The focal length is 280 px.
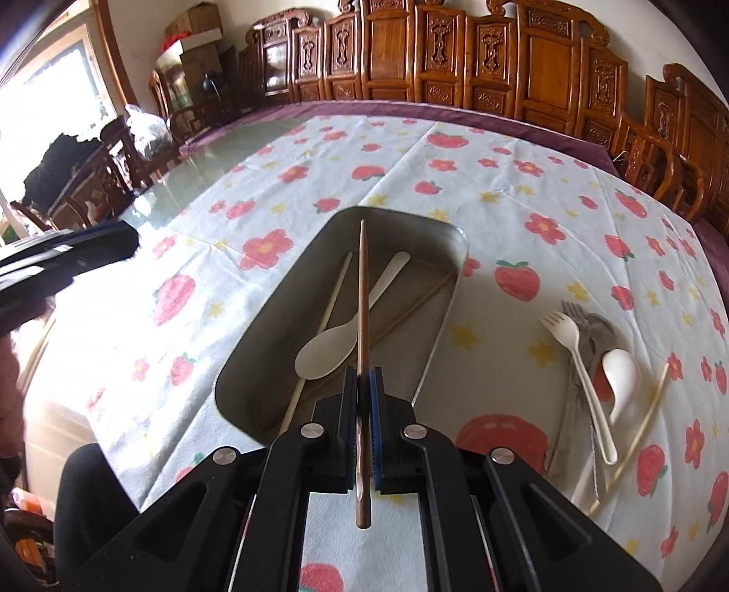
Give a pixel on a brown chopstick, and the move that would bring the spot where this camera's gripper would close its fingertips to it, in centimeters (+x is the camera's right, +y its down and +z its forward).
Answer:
[414,305], offset (4.4, -3.8, 11.1)

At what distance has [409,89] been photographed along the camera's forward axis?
0.953 meters

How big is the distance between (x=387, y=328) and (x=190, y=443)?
20.2 cm

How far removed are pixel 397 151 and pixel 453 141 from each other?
117mm

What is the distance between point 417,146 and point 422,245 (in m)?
0.292

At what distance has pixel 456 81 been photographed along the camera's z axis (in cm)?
83.3

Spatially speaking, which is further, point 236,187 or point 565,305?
point 236,187

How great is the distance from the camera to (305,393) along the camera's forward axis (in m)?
0.207

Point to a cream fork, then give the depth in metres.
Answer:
[579, 359], 0.170 metres

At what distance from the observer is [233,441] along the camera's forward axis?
188 millimetres

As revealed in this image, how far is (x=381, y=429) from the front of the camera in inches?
3.20

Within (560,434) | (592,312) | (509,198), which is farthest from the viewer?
(509,198)

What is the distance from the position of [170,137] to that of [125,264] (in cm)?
146.9

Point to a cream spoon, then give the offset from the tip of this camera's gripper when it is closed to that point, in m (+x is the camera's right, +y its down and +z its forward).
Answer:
(346, 332), offset (-0.015, -0.017, 0.094)

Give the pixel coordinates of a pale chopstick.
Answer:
(644, 423)

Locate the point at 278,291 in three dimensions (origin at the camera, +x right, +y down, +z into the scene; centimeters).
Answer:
(-6.2, -1.2, 20.1)

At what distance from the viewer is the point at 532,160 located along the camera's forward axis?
1.262 feet

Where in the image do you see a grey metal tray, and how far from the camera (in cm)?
[437,328], 22.5 cm

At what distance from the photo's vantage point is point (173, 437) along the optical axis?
19.1 cm

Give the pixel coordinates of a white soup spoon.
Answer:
(619, 373)

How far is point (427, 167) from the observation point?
1.251 ft

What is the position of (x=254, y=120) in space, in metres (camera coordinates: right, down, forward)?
(-0.561, -0.963, 1.130)

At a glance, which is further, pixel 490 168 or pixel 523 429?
pixel 490 168
